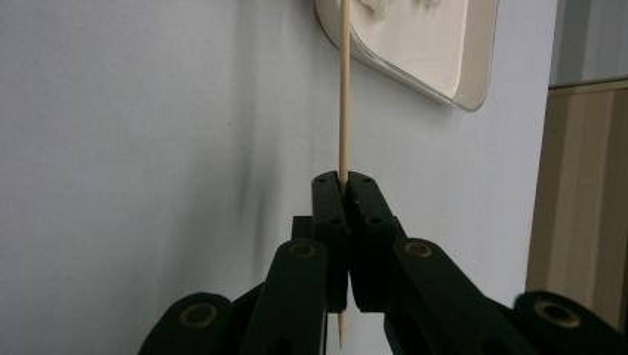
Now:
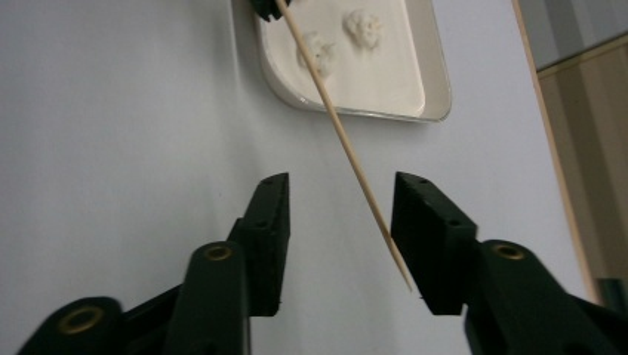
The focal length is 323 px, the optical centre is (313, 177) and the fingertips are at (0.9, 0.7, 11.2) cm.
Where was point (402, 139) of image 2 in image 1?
[426, 119]
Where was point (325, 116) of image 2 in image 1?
[363, 67]
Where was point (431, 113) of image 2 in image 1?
[465, 100]
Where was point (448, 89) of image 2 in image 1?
[486, 80]
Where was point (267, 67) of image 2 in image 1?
out of view
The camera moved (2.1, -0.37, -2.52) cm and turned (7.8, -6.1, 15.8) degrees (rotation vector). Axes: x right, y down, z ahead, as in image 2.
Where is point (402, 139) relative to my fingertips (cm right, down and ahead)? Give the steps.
Match in image 1: (426, 119)
Lens distortion: small
Without the rotation = (426, 119) rotated by (-7.8, 6.1, -15.8) degrees = (448, 128)
Shift in x = 448 - 402 = 46 px
Pixels from centre = 448 - 313 = 135 px
Depth = (focal length × move right - pixels from centre × move ahead) / shift = (323 × 2.1 - 135 × (-2.52)) / 46 = (678.3 - (-340.2)) / 46 = 1018.5 / 46 = 22.1 cm
Right of the camera = (x - centre x) × depth / focal length = (402 - 313) × 22.1 / 323 = 6.1 cm
Down from the camera = (y - centre y) × depth / focal length = (139 - 177) × 22.1 / 323 = -2.6 cm
Offset = (right, down, depth) - fingertips = (6.1, -2.6, 22.1) - (0.9, 0.7, 11.2) = (5.2, -3.3, 10.9) cm
Would the fingertips close on that exact spot? no
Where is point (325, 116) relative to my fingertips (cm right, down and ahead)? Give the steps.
Match in image 1: (363, 67)
Lens distortion: small
Without the rotation = (363, 67) rotated by (-7.8, 6.1, -15.8) degrees = (370, 99)
Shift in x = 370 - 325 = 45 px
Pixels from centre = 370 - 313 = 57 px
Depth = (focal length × move right - pixels from centre × move ahead) / shift = (323 × 2.1 - 57 × (-2.52)) / 45 = (678.3 - (-143.64)) / 45 = 821.94 / 45 = 18.3 cm
Right of the camera = (x - centre x) × depth / focal length = (325 - 313) × 18.3 / 323 = 0.7 cm
Down from the camera = (y - centre y) × depth / focal length = (116 - 177) × 18.3 / 323 = -3.5 cm
Offset = (right, down, depth) - fingertips = (0.7, -3.5, 18.3) - (0.9, 0.7, 11.2) = (-0.2, -4.2, 7.1) cm
Would the fingertips close on that exact spot? no
